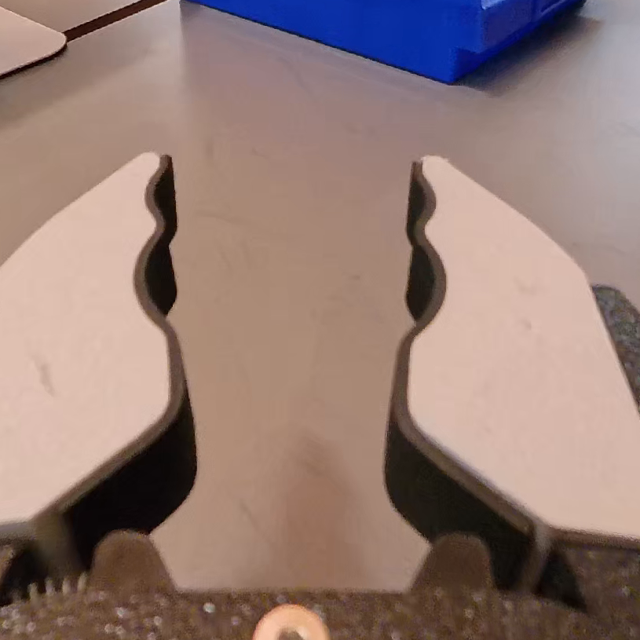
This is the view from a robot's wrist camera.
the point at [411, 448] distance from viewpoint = 74 millimeters
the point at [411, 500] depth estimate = 79 millimeters
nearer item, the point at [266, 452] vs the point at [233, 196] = the point at [266, 452]
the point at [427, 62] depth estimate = 355 millimeters
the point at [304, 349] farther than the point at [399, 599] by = 174 millimeters
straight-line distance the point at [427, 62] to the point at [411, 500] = 331 millimeters
